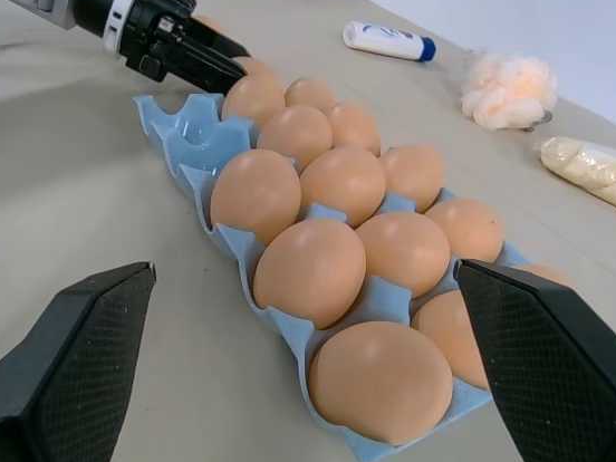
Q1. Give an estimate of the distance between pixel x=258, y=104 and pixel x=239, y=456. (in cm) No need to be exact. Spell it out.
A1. twenty-one centimetres

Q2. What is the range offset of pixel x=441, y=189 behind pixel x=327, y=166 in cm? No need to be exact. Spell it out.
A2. four centimetres

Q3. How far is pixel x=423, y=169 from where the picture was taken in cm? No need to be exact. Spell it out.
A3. twenty-six centimetres

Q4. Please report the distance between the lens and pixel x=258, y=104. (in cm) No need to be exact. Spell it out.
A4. twenty-eight centimetres

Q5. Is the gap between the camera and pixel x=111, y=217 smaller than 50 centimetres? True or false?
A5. true

